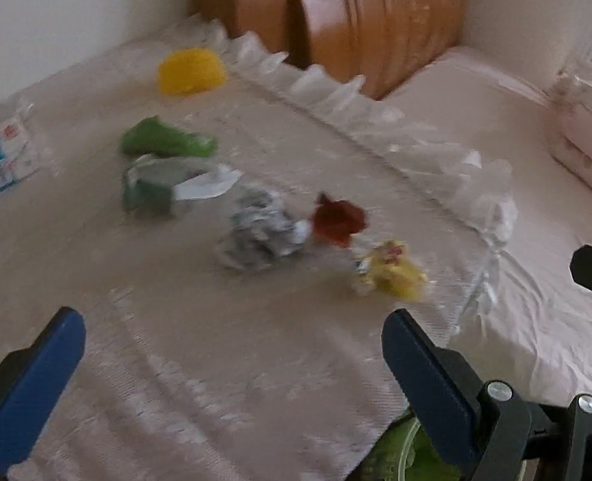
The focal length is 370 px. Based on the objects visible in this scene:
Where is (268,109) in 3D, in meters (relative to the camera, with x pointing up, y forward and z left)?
(0.152, 0.412, 0.029)

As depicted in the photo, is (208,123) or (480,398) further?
(208,123)

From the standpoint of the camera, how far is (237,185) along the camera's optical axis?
33.6 cm

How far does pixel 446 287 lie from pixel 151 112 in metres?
0.36

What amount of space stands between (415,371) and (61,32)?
0.57 metres

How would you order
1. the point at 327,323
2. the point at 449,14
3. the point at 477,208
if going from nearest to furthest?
the point at 327,323, the point at 477,208, the point at 449,14

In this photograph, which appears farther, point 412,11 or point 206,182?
point 412,11

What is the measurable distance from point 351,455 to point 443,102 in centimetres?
114.4

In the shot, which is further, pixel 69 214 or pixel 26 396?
pixel 69 214

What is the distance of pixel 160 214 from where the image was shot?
0.996 feet

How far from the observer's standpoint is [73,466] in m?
0.17

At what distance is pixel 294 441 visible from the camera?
0.22 metres

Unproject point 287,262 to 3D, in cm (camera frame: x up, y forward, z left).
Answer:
(-1.8, 29.4, 0.7)

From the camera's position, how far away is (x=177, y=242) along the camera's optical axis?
0.952ft

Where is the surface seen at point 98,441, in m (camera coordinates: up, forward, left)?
(-0.136, 0.190, 0.122)

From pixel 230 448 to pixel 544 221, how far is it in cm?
100.7

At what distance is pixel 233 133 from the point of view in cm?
38.0

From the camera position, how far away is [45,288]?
244mm

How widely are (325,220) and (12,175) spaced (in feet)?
1.02

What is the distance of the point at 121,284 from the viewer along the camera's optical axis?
260 millimetres

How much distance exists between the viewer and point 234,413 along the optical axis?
221 mm

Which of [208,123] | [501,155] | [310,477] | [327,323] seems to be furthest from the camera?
[501,155]

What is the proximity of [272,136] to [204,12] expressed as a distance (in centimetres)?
32.6
